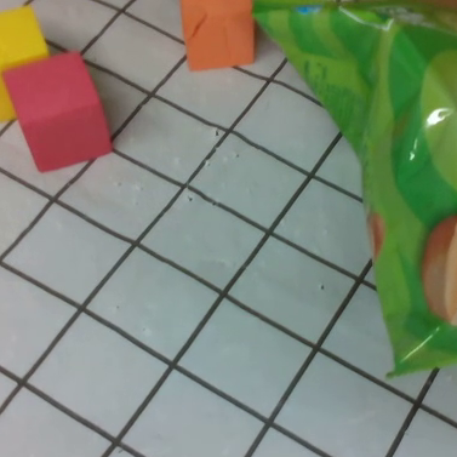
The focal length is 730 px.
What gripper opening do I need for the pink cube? Just about 3.5 centimeters.
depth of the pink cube Roughly 32.6 centimeters.
